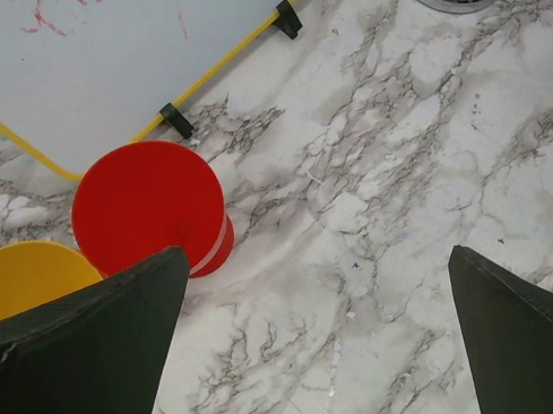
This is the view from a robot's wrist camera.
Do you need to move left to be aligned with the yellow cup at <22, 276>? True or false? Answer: true
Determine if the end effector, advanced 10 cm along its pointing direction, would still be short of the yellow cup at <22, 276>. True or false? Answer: false
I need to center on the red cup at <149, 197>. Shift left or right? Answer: left
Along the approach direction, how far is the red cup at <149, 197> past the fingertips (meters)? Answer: 0.105 m
